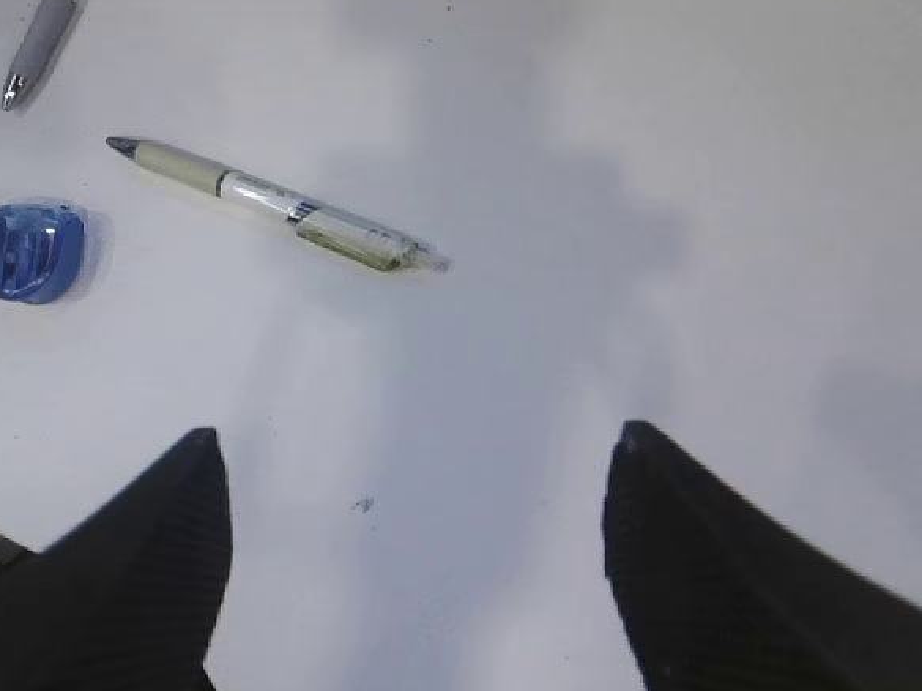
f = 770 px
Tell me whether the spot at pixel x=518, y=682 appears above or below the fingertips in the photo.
below
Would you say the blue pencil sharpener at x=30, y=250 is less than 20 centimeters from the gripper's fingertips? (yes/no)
no
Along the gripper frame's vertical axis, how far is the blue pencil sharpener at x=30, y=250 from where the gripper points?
down by 4.4 centimeters
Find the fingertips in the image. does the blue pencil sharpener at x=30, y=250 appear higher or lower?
higher
